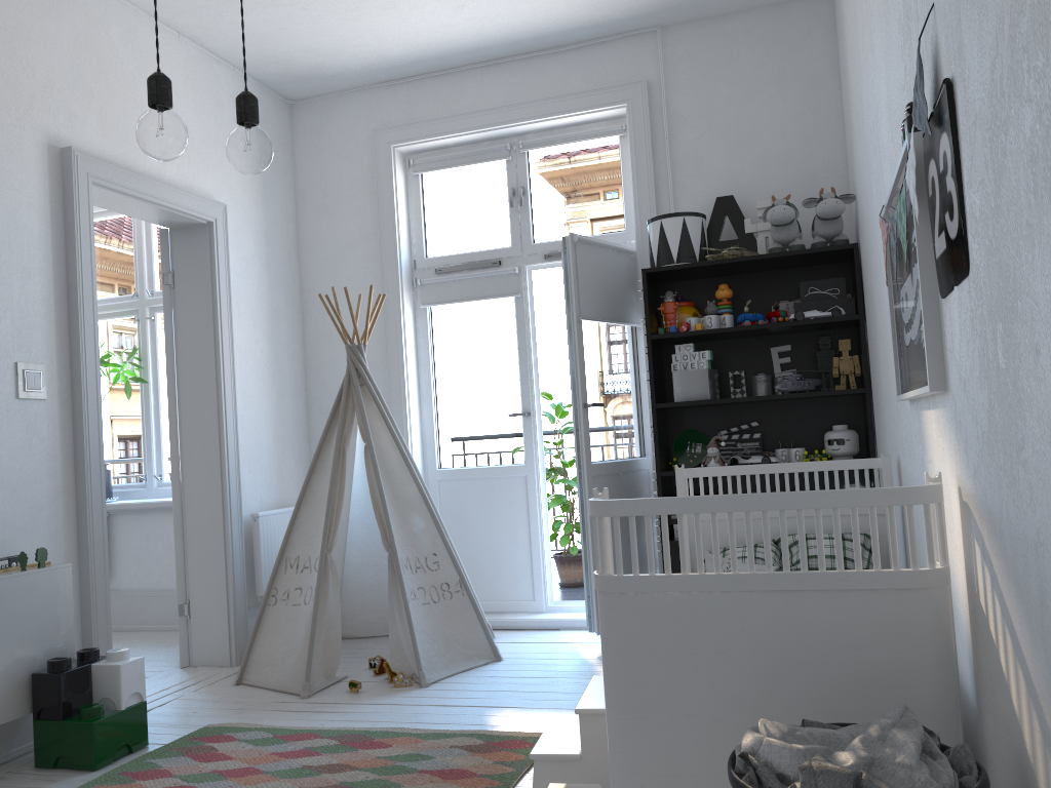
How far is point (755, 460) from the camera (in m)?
3.972
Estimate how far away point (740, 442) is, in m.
4.138
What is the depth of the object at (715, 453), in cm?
393.3
